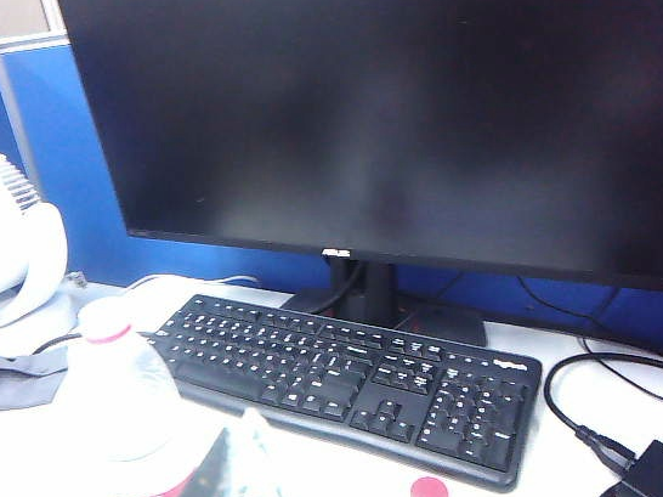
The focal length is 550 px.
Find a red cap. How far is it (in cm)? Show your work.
Location: (429, 490)
Edge pixels: (411, 493), (447, 493)
Size in pixels = 447 - 411 = 36 px
Actual size ~ 2.9 cm
Distance from the camera = focal length * actual size / size in pixels = 550 * 2.9 / 36 = 44.3 cm
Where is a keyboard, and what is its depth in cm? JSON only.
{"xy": [440, 405], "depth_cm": 52.0}
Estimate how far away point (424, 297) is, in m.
0.722
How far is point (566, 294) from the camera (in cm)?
64.1
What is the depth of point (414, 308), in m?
0.693
